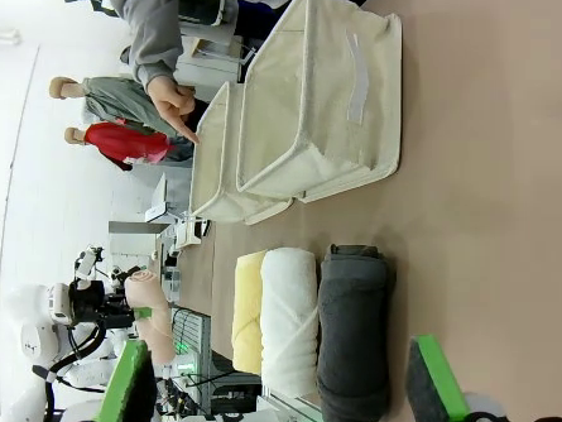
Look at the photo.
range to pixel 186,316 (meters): 2.6
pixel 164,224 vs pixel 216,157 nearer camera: pixel 216,157
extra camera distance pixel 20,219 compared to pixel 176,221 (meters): 2.0
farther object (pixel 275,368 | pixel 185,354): pixel 185,354
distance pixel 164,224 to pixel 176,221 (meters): 0.2
